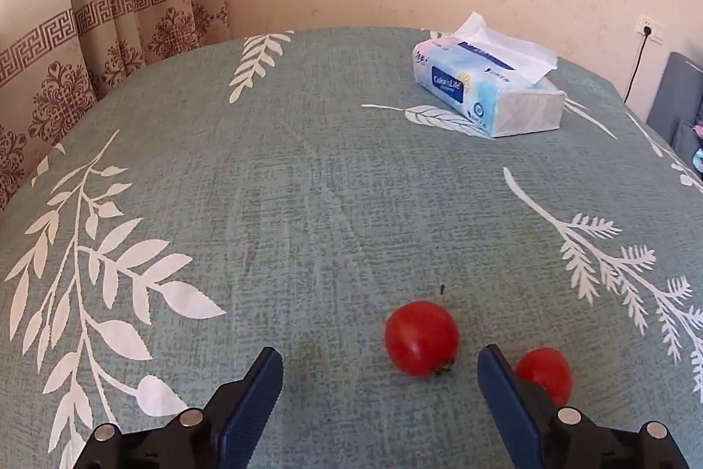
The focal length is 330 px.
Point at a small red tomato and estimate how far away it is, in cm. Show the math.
Location: (420, 337)
Endpoints: (421, 301), (421, 376)
Size in pixels = 376 - 301 = 75 px
True size ~ 2.8 cm
Depth = focal length * true size / size in pixels = 330 * 2.8 / 75 = 12.3 cm
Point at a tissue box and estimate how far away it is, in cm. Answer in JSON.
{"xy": [477, 83], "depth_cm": 21.7}
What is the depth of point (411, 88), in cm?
28.5
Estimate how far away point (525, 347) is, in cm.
13.5
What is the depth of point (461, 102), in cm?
24.5
